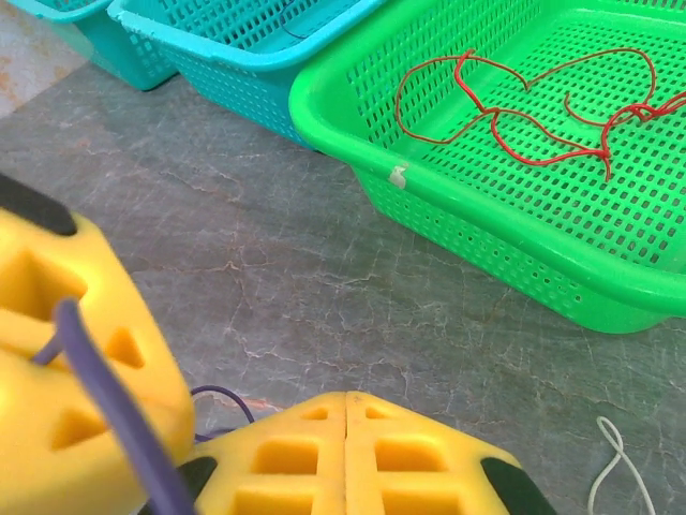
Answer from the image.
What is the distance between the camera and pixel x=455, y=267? 0.267 m.
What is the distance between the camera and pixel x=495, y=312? 0.244 m.
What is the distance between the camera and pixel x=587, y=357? 0.220 m.
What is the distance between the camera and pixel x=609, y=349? 0.220 m.
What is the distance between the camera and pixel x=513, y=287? 0.239 m.
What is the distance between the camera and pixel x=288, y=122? 0.323 m.
